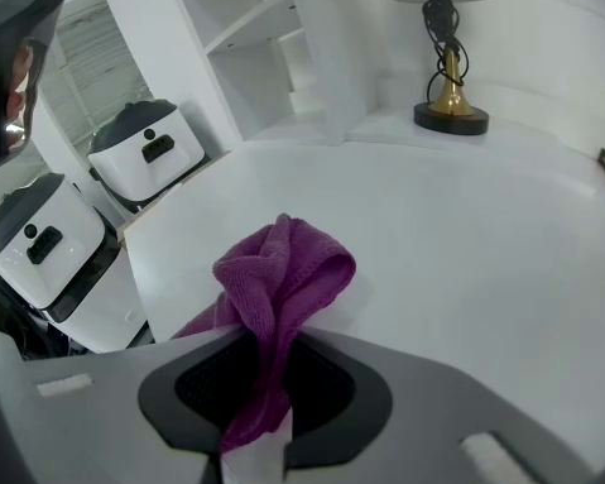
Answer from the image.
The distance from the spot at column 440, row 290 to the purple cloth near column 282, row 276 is 114 millimeters.
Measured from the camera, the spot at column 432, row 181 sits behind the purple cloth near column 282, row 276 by 101 millimeters.
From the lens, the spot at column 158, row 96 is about 944 millimeters away.
